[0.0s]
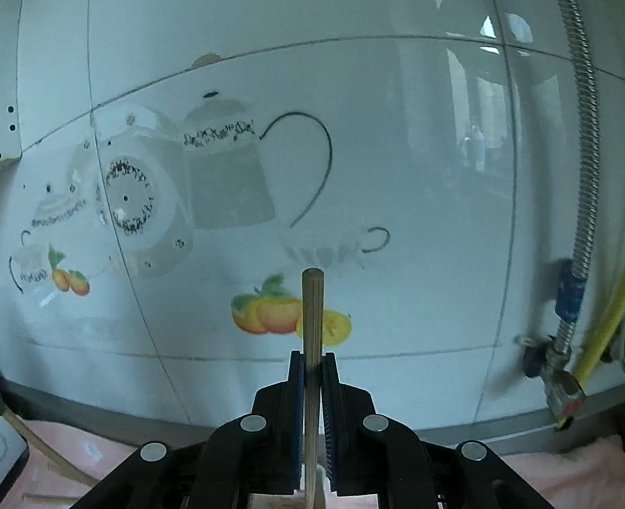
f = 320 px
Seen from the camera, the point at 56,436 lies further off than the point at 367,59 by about 16 cm.
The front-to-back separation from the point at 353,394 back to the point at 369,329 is 16 cm.
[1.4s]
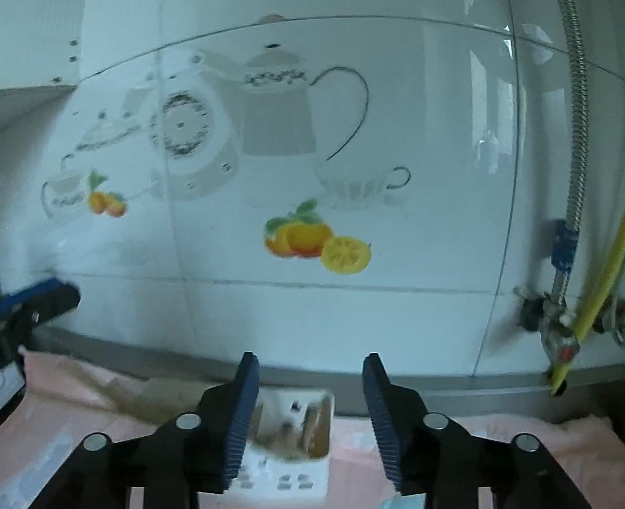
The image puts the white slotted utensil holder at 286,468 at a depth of 25 cm.
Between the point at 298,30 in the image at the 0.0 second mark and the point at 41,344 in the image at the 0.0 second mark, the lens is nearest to the point at 298,30 in the image at the 0.0 second mark.
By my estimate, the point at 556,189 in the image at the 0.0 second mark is 20 cm from the camera.
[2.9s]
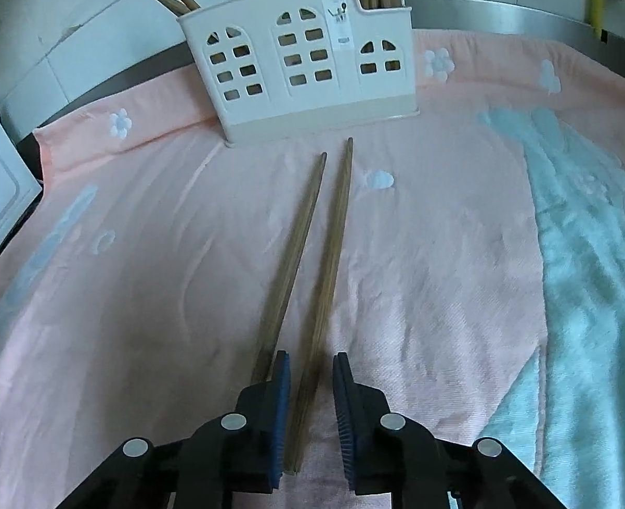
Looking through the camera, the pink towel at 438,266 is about 15 cm away.
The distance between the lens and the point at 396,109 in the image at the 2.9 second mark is 27 cm.
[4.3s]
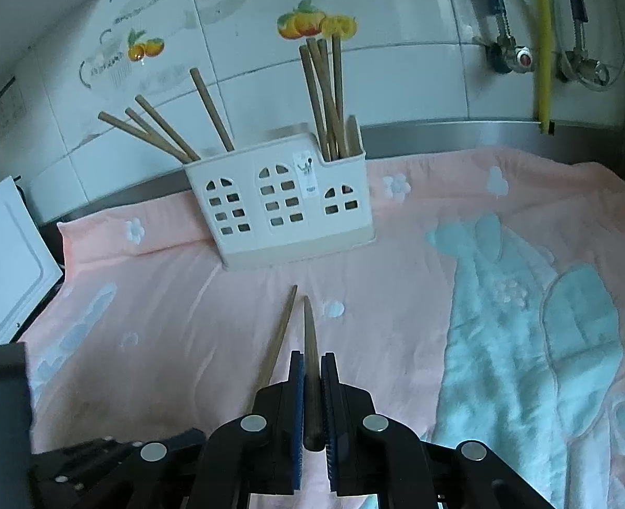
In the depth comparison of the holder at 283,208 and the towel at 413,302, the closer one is the towel.
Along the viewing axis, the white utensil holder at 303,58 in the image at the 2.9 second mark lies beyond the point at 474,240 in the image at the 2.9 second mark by 7 cm.
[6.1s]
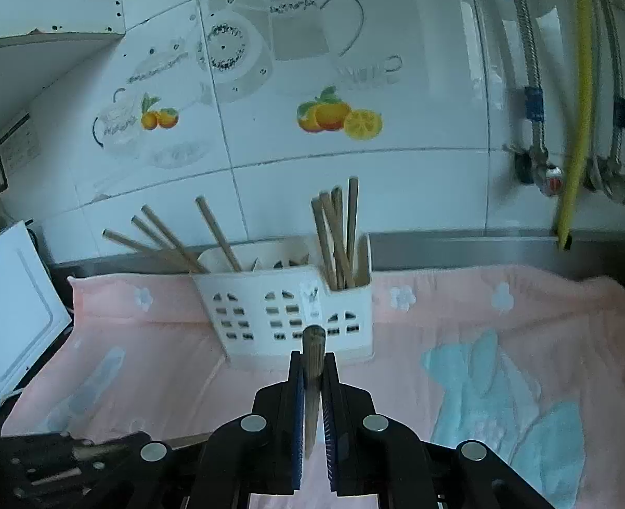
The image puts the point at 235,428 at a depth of 7 cm.
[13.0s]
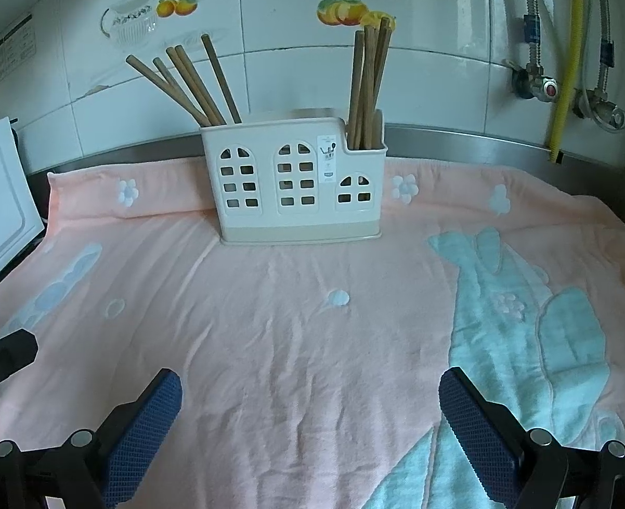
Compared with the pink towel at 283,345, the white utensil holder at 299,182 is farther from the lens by 9 cm.
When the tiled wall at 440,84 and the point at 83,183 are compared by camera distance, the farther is the point at 83,183.
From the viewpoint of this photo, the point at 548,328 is 24 cm away.
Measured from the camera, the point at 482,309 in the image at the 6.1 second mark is 39 cm away.
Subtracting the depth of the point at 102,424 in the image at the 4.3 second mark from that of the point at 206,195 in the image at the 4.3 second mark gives 12 cm.
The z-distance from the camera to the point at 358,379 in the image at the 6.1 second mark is 35 cm.
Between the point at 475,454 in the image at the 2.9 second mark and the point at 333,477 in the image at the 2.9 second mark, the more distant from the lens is the point at 333,477 in the image at the 2.9 second mark.
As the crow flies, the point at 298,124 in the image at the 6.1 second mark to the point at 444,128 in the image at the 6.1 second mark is 18 cm.
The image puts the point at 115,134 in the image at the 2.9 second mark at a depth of 38 cm.
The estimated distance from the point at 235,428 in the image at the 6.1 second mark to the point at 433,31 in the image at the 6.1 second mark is 41 cm.
